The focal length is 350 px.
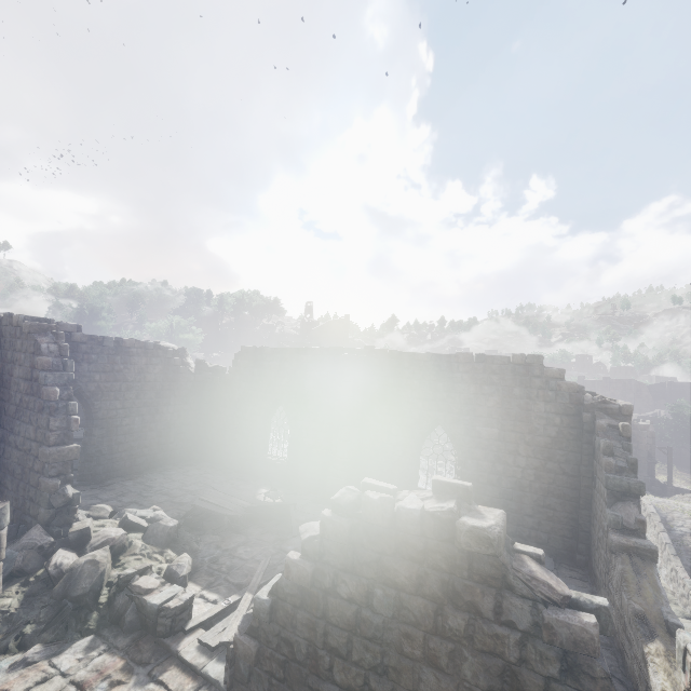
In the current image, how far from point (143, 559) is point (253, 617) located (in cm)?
484

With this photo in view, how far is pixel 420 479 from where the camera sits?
35875 mm

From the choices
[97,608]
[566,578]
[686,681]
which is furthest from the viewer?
[566,578]

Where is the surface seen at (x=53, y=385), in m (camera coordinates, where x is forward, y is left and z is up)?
(10.15, 8.58, -1.19)

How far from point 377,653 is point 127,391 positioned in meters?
16.2

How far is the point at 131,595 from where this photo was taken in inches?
303

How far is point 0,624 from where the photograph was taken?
7070 millimetres

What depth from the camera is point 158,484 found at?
1600cm

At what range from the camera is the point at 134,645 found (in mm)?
6980

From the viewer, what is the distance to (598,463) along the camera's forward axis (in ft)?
34.2

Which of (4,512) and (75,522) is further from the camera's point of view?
(75,522)

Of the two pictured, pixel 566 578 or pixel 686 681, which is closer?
pixel 686 681

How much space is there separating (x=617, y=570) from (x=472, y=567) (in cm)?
589

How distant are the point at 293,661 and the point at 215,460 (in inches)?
615

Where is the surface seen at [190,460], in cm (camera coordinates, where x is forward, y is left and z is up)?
(1975, 886, -657)

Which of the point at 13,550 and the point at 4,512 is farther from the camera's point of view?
the point at 13,550

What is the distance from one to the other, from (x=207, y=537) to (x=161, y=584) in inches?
146

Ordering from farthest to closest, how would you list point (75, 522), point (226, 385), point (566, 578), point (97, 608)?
point (226, 385), point (566, 578), point (75, 522), point (97, 608)

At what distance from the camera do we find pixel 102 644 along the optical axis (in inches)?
274

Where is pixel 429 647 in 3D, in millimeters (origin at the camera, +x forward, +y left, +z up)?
(4668, -1131, -4077)

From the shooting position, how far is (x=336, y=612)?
531cm

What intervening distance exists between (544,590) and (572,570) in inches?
375

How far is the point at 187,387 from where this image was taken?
19547 mm
